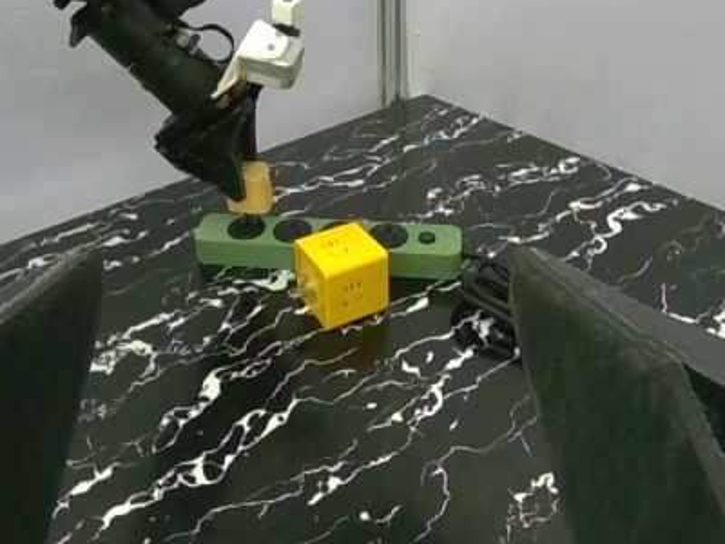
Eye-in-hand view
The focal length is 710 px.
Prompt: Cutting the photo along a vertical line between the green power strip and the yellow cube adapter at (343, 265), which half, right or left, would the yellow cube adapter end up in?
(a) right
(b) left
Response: (a) right

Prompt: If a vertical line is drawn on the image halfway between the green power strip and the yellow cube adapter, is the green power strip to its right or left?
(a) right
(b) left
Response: (b) left

